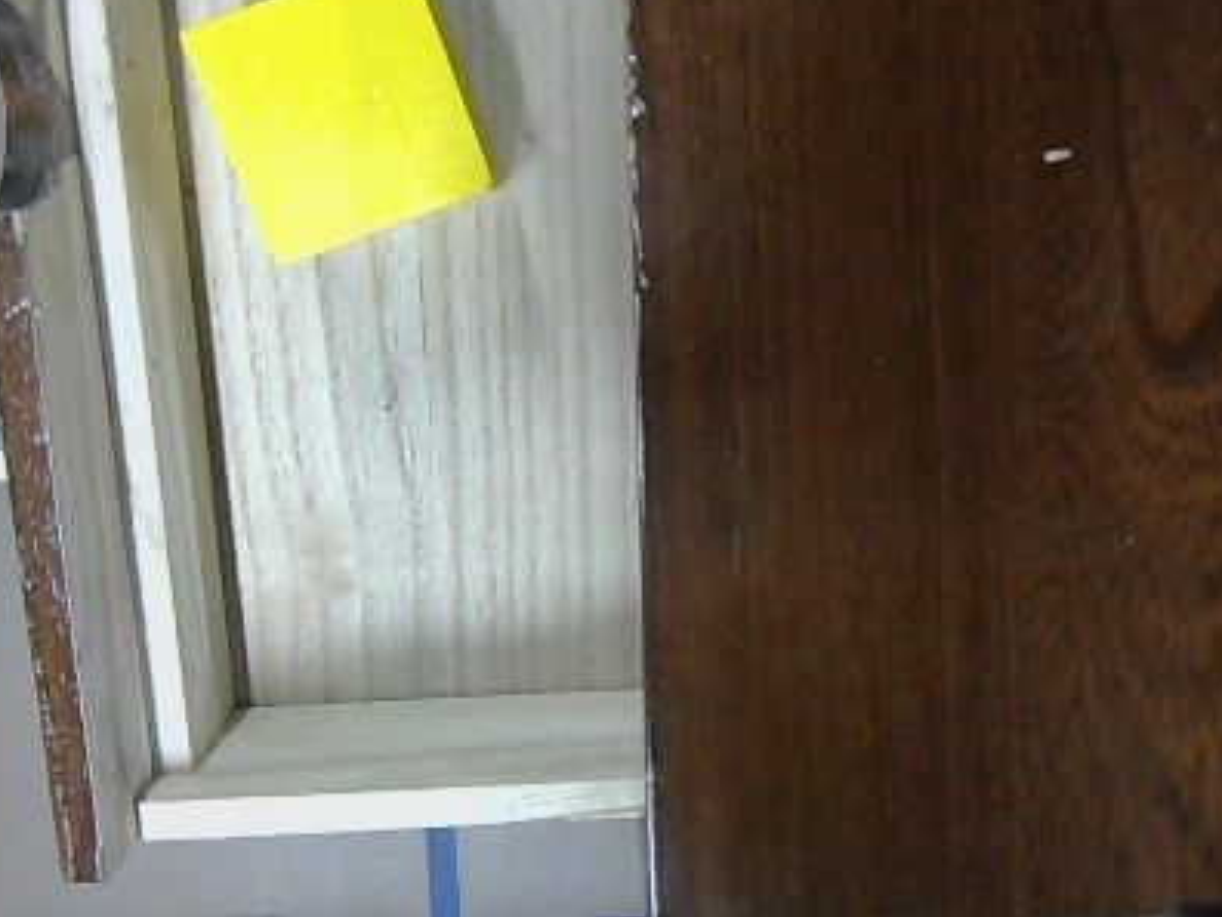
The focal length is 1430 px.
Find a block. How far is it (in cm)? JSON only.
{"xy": [340, 106], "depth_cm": 28.7}
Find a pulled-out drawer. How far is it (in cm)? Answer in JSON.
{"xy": [418, 495], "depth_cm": 35.5}
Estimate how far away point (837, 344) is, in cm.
26.1
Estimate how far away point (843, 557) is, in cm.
27.0
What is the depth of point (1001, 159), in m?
0.256
